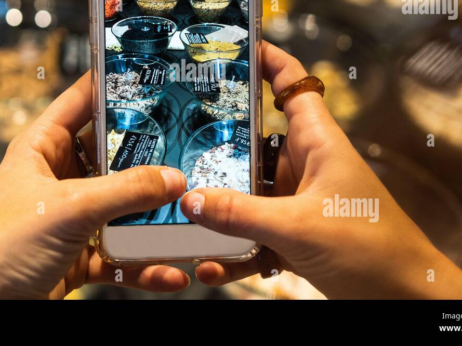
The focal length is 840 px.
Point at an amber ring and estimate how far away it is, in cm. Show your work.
Location: (299, 89)
Edges: (273, 103), (320, 80)
Apparent span = sqrt((320 - 273)^2 + (103 - 80)^2) = 52 px
True span ≈ 2.3 cm
Depth = focal length * true span / apparent span = 840 * 2.3 / 52 = 37.2 cm
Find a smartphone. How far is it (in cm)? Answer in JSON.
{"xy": [176, 78], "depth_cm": 34.4}
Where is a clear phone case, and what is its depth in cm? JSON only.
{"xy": [96, 70], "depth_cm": 34.5}
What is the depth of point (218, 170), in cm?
34.3
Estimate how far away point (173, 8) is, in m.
0.346
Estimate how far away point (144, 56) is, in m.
0.344
